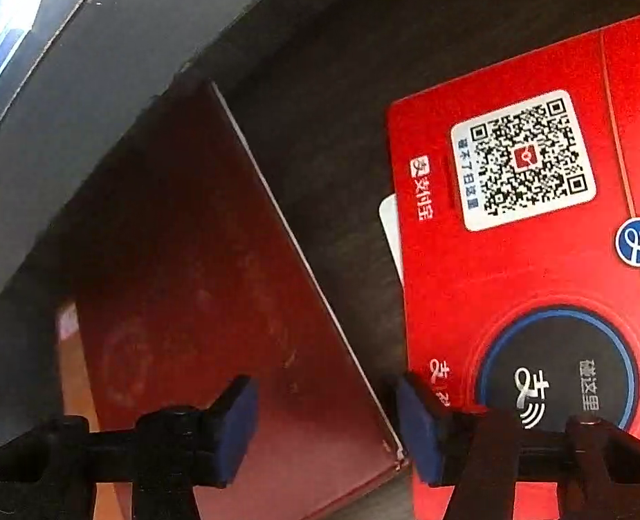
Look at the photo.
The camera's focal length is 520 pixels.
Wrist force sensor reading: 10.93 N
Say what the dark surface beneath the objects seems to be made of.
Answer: It seems to be made of dark wood or a wood-look material.
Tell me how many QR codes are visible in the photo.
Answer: There is one QR code visible.
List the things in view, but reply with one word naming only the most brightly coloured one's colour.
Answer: Red
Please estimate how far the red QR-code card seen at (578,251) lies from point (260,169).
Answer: 12.3 centimetres
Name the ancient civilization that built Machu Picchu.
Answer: Machu Picchu was built by the Inca civilization.
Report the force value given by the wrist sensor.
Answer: 10.93 N
